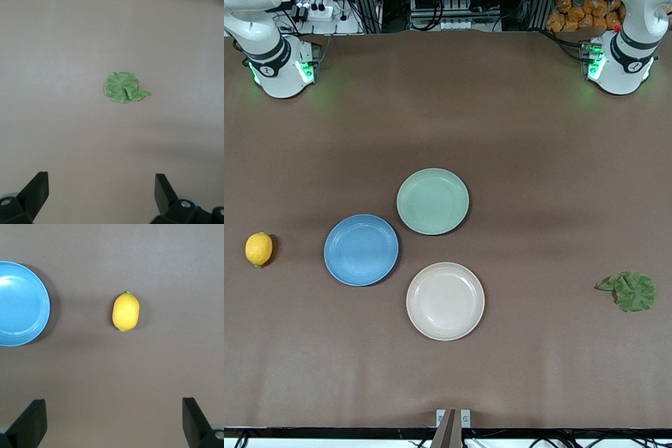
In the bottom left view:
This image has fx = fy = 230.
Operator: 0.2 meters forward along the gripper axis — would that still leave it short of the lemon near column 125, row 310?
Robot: yes
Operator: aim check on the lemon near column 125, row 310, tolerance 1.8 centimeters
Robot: no
